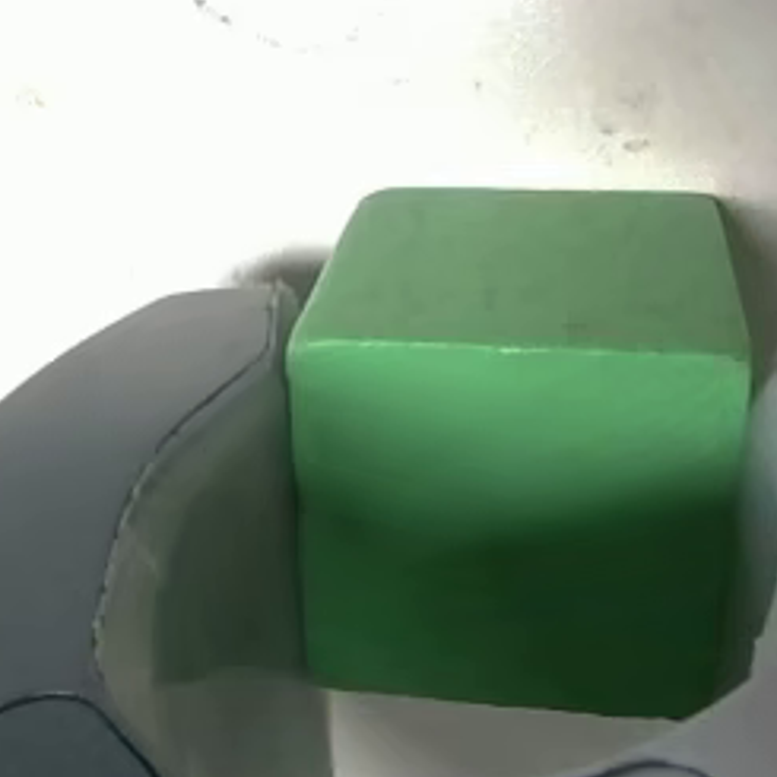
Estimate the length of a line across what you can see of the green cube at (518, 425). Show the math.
Real span: about 5.3 cm
Opposite edges: (511, 702), (525, 192)
Span in the image = sqrt((525 - 511)^2 + (702 - 192)^2) = 510 px
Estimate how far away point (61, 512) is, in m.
0.090
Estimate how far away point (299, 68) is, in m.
0.137
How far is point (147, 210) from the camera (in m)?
0.149
